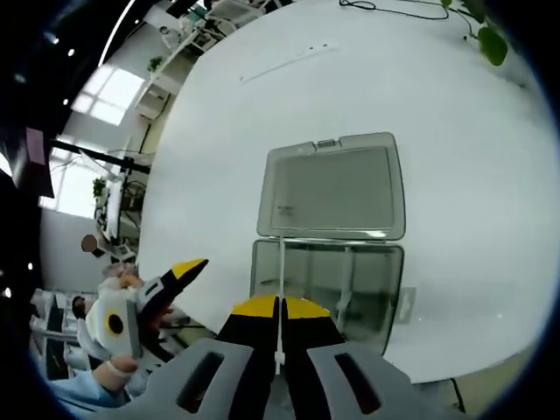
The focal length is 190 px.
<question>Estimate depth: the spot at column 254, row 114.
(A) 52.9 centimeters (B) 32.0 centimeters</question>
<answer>B</answer>
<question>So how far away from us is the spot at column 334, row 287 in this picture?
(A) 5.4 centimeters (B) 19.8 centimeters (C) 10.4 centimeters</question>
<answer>B</answer>
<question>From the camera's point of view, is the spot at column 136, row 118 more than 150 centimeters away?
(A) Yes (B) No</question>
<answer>A</answer>
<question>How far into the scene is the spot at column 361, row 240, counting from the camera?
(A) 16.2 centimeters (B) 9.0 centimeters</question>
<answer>A</answer>
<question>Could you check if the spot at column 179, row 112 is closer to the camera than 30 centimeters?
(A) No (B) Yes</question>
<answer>A</answer>
